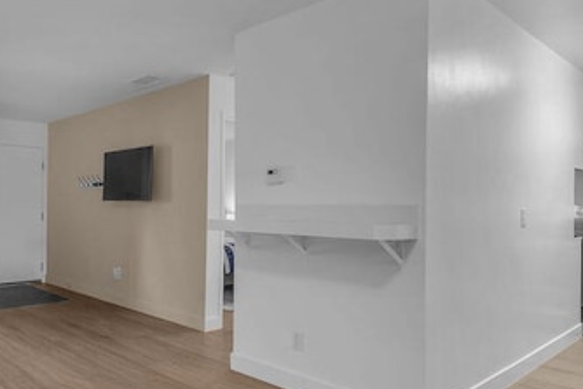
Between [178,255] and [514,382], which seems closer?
[514,382]

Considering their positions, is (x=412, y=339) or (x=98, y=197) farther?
(x=98, y=197)

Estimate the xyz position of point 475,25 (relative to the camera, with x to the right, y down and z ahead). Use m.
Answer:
(1.02, -0.97, 3.20)

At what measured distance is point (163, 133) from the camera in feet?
16.7

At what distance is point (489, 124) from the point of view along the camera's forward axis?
3359mm

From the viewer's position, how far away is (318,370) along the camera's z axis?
3077 millimetres

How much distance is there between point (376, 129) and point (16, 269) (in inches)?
229

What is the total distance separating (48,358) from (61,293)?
2.75 metres

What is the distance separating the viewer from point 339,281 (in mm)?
3008

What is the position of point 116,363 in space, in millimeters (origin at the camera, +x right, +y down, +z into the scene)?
(-1296, 1249, 3477)

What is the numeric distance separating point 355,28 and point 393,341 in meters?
1.75

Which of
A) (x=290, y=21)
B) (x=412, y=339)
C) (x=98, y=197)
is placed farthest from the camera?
(x=98, y=197)

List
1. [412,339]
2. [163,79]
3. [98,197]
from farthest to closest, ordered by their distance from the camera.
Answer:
[98,197], [163,79], [412,339]

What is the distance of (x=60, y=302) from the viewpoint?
5.45m

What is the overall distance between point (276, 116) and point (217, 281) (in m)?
1.98

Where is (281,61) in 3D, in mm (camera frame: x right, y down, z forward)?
(-91, -856, 3339)

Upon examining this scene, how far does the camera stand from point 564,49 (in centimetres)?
436

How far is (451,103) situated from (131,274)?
3.84m

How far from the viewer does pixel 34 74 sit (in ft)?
14.4

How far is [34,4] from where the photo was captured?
9.64 ft

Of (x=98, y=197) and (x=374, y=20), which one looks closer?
(x=374, y=20)

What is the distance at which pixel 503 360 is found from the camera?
350 cm

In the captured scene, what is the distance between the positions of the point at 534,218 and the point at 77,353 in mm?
3544
